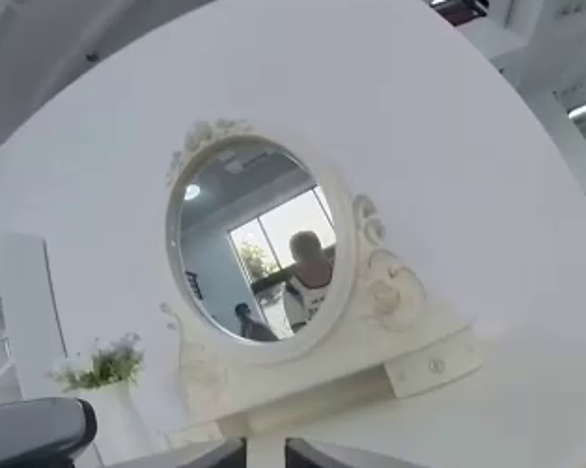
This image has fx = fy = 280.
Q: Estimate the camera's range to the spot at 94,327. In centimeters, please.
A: 86.3
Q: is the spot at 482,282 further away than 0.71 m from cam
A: no
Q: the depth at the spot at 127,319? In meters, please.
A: 0.827
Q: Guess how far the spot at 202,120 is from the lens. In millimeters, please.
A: 866
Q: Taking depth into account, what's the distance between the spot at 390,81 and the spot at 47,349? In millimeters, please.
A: 1557
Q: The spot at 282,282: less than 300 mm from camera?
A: no
